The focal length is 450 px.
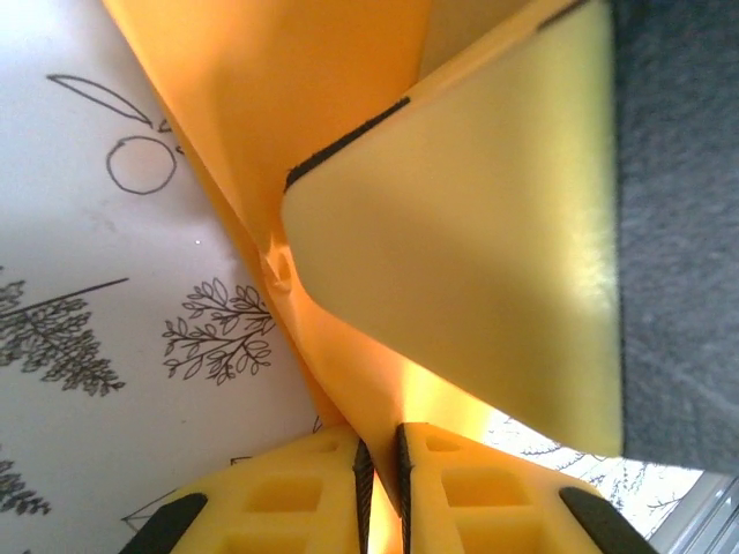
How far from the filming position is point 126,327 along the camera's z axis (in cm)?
6.5

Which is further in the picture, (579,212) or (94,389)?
(94,389)

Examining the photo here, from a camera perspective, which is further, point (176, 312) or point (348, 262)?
point (176, 312)

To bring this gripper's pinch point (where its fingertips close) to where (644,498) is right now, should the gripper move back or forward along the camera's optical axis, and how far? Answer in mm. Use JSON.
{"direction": "forward", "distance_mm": 97}

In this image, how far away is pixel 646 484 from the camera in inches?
7.40

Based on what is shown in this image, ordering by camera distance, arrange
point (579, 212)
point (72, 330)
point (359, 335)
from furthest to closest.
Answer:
point (359, 335) → point (72, 330) → point (579, 212)

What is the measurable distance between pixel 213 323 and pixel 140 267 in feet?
0.046

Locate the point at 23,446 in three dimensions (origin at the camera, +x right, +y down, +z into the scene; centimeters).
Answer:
(-4.8, 2.3, 6.1)

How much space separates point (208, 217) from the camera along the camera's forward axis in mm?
68

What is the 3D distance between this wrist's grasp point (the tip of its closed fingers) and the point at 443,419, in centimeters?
1.6

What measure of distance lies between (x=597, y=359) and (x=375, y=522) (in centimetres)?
7.9

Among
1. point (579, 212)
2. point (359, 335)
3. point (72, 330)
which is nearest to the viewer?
point (579, 212)

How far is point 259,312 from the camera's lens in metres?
0.076

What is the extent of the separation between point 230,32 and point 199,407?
57 millimetres

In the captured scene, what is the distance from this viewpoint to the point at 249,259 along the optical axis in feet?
0.238

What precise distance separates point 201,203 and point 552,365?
0.178 ft

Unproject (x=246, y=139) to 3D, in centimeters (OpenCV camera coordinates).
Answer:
(-1.9, -2.1, 6.7)

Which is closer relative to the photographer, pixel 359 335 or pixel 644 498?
pixel 359 335

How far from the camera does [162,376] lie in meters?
0.069

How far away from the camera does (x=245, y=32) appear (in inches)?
2.50

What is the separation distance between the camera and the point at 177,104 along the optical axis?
0.200 ft

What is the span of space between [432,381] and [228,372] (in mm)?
43

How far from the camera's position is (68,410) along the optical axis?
0.206ft

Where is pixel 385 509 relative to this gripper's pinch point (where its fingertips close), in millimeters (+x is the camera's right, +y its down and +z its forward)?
(1, 16, 3)

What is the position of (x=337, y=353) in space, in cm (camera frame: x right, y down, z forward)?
(-0.6, 1.4, 8.2)

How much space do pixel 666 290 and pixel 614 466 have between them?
0.168m

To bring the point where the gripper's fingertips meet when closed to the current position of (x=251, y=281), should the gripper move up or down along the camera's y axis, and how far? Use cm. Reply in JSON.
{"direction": "up", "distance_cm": 3.4}
